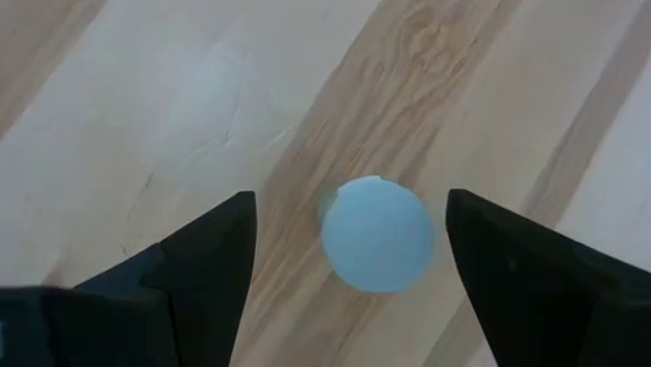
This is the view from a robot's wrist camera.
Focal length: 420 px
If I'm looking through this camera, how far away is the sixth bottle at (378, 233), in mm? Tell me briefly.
The depth is 107 mm.
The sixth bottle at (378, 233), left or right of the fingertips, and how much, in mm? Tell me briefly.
From here, 5 mm right.
